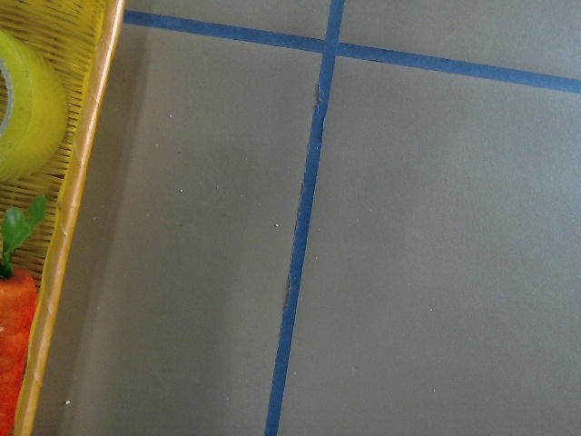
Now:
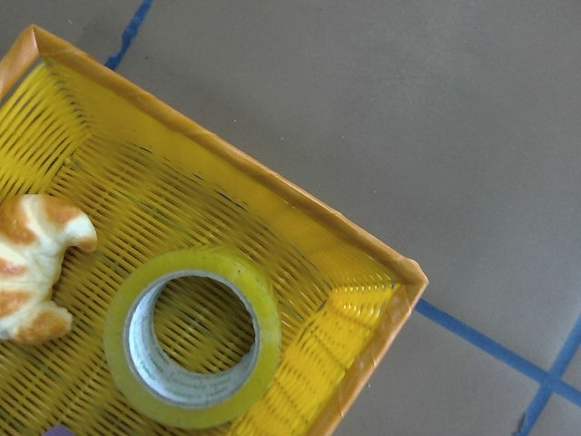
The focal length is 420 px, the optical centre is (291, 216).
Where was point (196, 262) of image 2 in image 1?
out of view
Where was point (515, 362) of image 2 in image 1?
[291, 43]
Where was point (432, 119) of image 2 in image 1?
out of view
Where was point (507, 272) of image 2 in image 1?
out of view
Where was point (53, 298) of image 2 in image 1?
out of view
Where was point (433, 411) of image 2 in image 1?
[235, 115]
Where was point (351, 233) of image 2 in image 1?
out of view
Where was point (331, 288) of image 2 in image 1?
[93, 35]
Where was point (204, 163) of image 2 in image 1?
out of view
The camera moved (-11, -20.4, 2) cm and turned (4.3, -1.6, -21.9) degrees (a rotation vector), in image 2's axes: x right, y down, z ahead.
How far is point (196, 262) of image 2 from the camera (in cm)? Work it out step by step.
Same point in image 1: out of view, so can't triangulate
Estimated depth: about 25.4 cm
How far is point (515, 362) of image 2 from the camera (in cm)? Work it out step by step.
Same point in image 1: (291, 43)
Lens distortion: small
Corrected for the turn = (291, 43) rotated by (-4.3, 1.6, 21.9) degrees = (359, 92)
Shift in y = 92 - 362 = -270 px
Pixels from centre = 92 - 216 = -124 px
Depth = (focal length * move down - pixels from centre * move ahead) / shift = (420 * (-20.4) - (-124) * 2) / (-270) = (-8568 - (-248)) / (-270) = -8320 / (-270) = 30.8 cm
